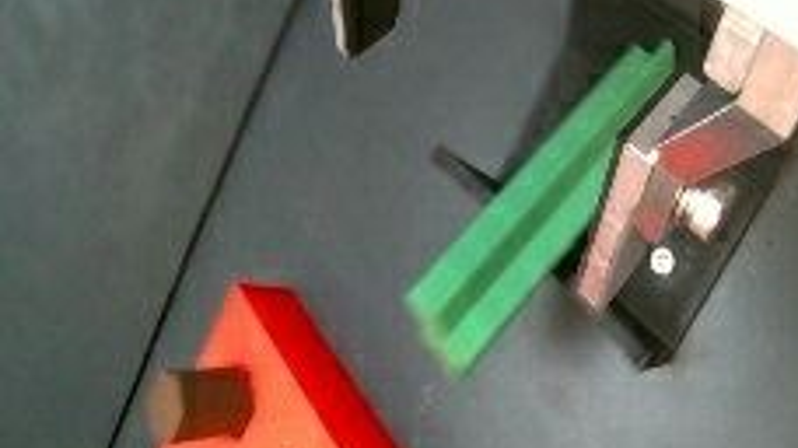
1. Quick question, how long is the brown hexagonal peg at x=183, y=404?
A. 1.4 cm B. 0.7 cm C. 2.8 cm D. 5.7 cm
D. 5.7 cm
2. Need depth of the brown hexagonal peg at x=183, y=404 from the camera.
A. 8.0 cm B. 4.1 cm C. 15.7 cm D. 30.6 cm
D. 30.6 cm
